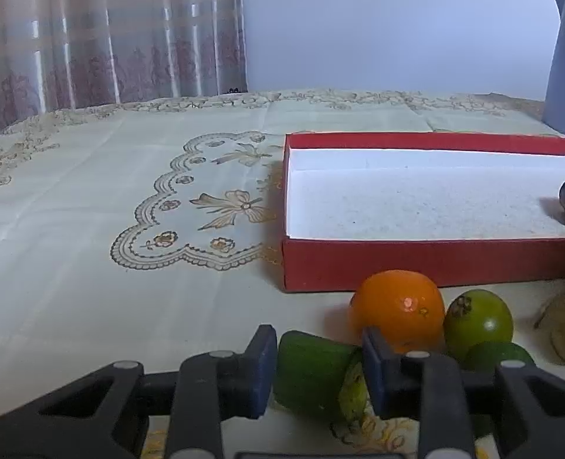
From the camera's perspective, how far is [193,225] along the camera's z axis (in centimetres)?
31.7

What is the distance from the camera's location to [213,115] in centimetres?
58.1

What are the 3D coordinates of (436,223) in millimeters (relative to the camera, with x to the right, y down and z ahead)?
(111, -5, 303)

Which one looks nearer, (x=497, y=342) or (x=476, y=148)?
(x=497, y=342)

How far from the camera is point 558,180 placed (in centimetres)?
36.3

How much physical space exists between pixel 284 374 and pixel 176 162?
1.061 ft

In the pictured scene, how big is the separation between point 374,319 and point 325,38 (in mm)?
1214

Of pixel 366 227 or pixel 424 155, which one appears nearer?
pixel 366 227

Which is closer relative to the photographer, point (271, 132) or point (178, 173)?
point (178, 173)

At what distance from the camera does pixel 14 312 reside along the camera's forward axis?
0.759 ft

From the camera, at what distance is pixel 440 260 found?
22.6cm

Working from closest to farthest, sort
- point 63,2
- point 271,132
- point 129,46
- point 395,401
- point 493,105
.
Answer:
point 395,401 → point 271,132 → point 493,105 → point 63,2 → point 129,46

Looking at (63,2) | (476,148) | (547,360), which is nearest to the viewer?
(547,360)

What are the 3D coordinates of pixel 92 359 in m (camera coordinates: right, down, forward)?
(-0.097, 0.065, 0.201)

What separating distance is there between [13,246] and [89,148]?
0.227 metres

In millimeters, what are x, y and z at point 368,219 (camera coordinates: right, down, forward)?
(61, -7, 311)

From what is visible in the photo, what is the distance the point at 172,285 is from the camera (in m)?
0.255

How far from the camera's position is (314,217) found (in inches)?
12.51

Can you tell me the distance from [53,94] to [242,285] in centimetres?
85.8

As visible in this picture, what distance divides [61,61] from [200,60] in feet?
1.623

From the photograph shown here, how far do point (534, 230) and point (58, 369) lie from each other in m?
0.325

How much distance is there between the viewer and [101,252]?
29.1cm

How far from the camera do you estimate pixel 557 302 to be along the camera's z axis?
185 millimetres
